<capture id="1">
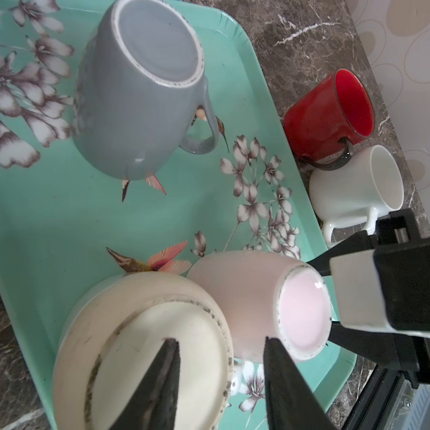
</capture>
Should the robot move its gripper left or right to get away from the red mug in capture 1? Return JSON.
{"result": "left"}

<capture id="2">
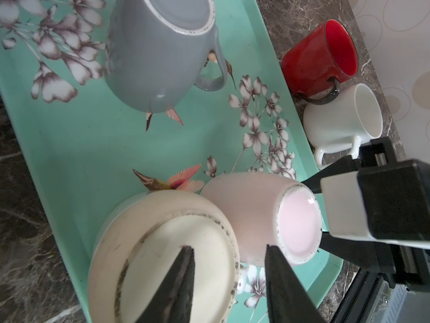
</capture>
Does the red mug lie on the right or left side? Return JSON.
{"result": "right"}

